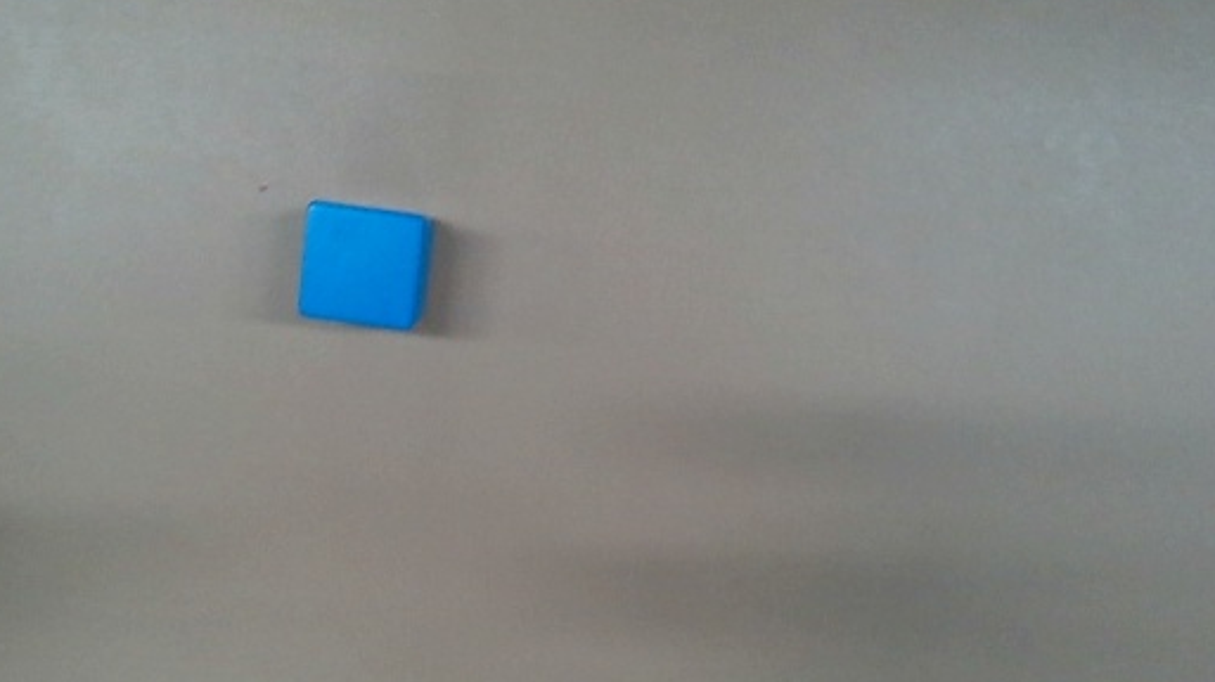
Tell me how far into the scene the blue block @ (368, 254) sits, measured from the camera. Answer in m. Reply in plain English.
From where the picture was taken, the blue block @ (368, 254) is about 0.383 metres away.
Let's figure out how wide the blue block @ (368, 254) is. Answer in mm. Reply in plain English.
To grasp the blue block @ (368, 254), the gripper must open about 52 millimetres.
